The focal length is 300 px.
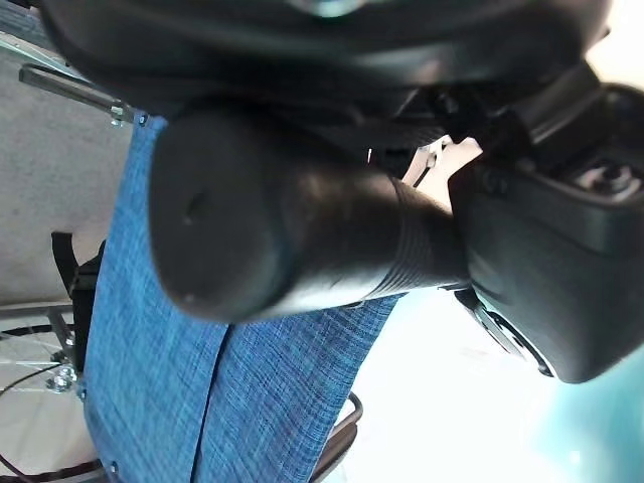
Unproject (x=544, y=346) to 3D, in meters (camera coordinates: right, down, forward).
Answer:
(0.064, 0.028, 0.093)

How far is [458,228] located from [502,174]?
0.075 feet

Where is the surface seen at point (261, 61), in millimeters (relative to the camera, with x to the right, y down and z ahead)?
(-11, -28, 44)

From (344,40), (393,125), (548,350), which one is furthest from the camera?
(548,350)

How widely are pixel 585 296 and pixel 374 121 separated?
0.061 m

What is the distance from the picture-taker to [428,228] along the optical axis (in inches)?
2.76

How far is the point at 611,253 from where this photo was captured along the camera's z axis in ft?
0.189

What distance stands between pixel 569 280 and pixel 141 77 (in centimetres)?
9.1

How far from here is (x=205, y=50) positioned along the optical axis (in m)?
0.042

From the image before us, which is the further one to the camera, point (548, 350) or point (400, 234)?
point (548, 350)

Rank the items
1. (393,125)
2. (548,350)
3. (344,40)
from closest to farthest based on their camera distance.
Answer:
(344,40), (393,125), (548,350)

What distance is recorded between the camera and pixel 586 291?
67mm

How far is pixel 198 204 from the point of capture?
0.048 metres

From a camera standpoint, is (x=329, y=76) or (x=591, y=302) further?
(x=591, y=302)

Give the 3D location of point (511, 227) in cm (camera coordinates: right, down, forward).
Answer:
(4.3, -0.6, 7.4)

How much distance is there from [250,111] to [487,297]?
91 mm

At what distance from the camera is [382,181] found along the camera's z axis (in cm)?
5.8

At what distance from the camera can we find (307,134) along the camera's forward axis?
0.051 meters

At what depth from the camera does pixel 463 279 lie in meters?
0.100

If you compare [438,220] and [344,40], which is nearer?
[344,40]

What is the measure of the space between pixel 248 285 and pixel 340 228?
0.054 feet

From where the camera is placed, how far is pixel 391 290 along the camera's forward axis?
87mm

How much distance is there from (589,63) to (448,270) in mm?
55
